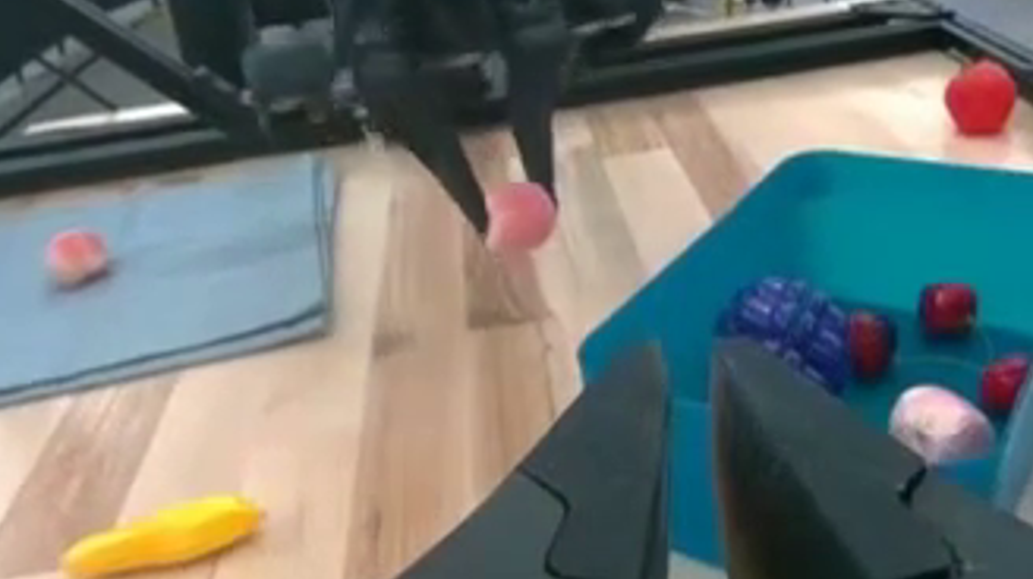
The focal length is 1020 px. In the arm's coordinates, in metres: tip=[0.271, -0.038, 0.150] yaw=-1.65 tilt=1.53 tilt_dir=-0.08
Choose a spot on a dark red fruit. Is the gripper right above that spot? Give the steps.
Dark red fruit: at (870, 331)
Where the gripper would land: below the picture
Gap right in the picture ≈ 0.087 m
Gap up in the picture ≈ 0.243 m
Picture right, in the arm's axes = (cos(yaw), sin(yaw)) = (cos(-1.65), sin(-1.65)) = (-0.079, -0.997)
Picture up, in the arm's axes = (-sin(yaw), cos(yaw)) = (0.997, -0.079)
Move = gap right * picture right + gap up * picture up = 0.087 * (-0.079, -0.997) + 0.243 * (0.997, -0.079) = (0.235, -0.106) m
Target = tip + move = (0.271, -0.038) + (0.235, -0.106) = (0.506, -0.144) m
Distance to move = sqrt(0.235^2 + (-0.106)^2) = 0.258 m
Lined up (within 0.02 m)? 0.258 >= 0.02, so no
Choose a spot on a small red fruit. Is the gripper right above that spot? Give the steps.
Small red fruit: at (946, 300)
Where the gripper would land: below the picture
Gap right in the picture ≈ 0.122 m
Gap up in the picture ≈ 0.262 m
Picture right, in the arm's axes = (cos(yaw), sin(yaw)) = (cos(-1.65), sin(-1.65)) = (-0.079, -0.997)
Picture up, in the arm's axes = (-sin(yaw), cos(yaw)) = (0.997, -0.079)
Move = gap right * picture right + gap up * picture up = 0.122 * (-0.079, -0.997) + 0.262 * (0.997, -0.079) = (0.252, -0.142) m
Target = tip + move = (0.271, -0.038) + (0.252, -0.142) = (0.523, -0.180) m
Distance to move = sqrt(0.252^2 + (-0.142)^2) = 0.289 m
Lined up (within 0.02 m)? 0.289 >= 0.02, so no
